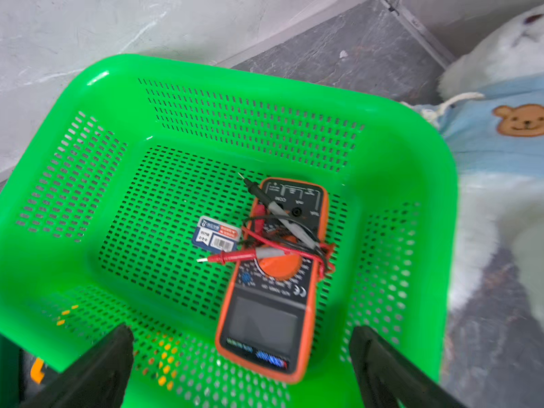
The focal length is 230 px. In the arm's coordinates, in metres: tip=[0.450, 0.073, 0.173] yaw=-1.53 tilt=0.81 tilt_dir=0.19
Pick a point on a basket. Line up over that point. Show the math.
Basket: pixel (250, 84)
Where the gripper would land: (267, 311)
Gap right in the picture: about -0.008 m
Gap up in the picture: about 0.185 m
Picture right, in the arm's axes = (cos(yaw), sin(yaw)) = (cos(-1.53), sin(-1.53)) = (0.041, -0.999)
Picture up, in the arm's axes = (-sin(yaw), cos(yaw)) = (0.999, 0.041)
Move = gap right * picture right + gap up * picture up = -0.008 * (0.041, -0.999) + 0.185 * (0.999, 0.041) = (0.184, 0.016) m
Goal = tip + move = (0.450, 0.073) + (0.184, 0.016) = (0.634, 0.089) m
Distance to move = sqrt(0.184^2 + 0.016^2) = 0.185 m
Lined up before the move (within 0.02 m)? 0.185 >= 0.02, so no
